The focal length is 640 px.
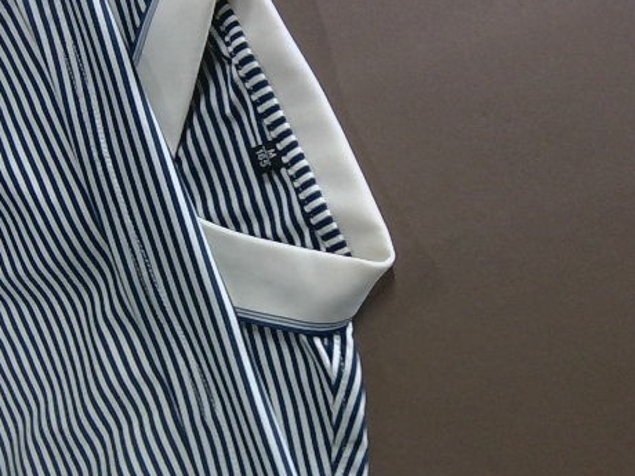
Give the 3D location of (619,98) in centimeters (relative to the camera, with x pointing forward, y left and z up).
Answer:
(28.6, -13.0, 6.0)

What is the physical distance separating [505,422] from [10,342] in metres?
0.249

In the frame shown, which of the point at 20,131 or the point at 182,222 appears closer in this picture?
the point at 182,222

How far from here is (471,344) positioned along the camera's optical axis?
29.5 cm

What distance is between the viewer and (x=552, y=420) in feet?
0.943

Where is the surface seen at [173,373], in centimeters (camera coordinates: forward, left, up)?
(29.9, 6.9, -6.5)

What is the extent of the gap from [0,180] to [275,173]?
0.139 meters

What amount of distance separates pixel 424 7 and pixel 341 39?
0.131 ft

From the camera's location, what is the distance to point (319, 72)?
12.18 inches

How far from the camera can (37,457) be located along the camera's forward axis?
0.317m

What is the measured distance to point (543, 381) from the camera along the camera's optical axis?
0.947ft

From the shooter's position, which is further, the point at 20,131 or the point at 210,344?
the point at 20,131

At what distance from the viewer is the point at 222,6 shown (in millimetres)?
306

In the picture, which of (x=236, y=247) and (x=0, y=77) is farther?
(x=0, y=77)

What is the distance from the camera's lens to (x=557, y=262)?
28.9cm

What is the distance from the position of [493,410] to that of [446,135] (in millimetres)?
127

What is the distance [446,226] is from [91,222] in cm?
17.0

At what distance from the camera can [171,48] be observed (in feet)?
0.991

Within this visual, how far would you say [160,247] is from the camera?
0.296m

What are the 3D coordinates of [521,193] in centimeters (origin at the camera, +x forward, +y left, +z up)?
(29.2, -9.1, 2.0)

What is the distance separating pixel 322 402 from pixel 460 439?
6.6 cm
